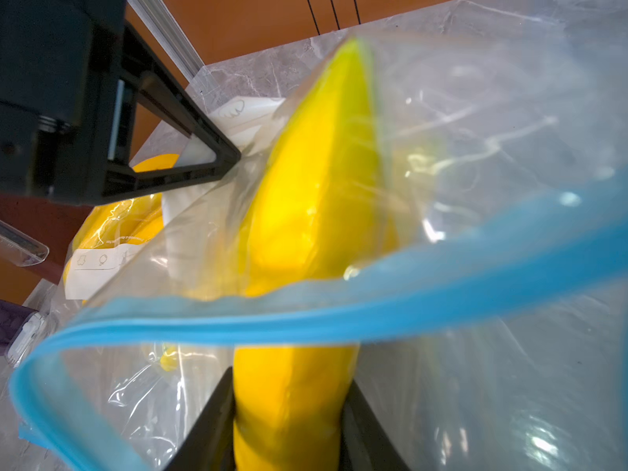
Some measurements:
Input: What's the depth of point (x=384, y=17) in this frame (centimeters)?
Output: about 39.7 centimeters
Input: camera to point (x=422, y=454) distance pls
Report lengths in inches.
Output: about 5.8 inches
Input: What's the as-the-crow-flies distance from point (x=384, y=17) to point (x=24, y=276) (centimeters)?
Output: about 71.1 centimeters
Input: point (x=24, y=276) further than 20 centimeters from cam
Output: yep
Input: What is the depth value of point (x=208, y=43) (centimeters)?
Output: about 55.1 centimeters
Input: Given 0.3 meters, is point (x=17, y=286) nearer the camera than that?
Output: nope
